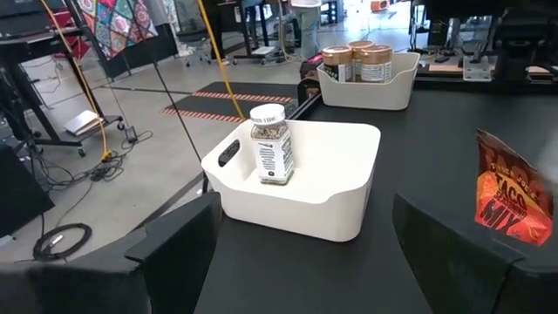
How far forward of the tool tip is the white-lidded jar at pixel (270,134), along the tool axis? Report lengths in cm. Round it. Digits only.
26
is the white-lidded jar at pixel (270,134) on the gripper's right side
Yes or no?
No
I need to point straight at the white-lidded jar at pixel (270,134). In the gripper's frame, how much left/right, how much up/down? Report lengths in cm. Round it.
left 3 and down 4
